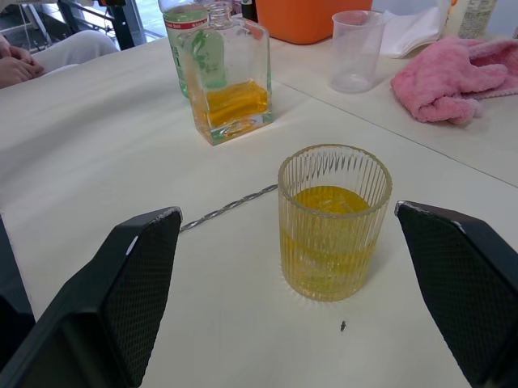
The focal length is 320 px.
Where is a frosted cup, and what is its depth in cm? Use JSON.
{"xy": [358, 28], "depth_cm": 40.2}
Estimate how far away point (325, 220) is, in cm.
17.6
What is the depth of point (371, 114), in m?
0.415
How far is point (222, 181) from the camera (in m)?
0.338
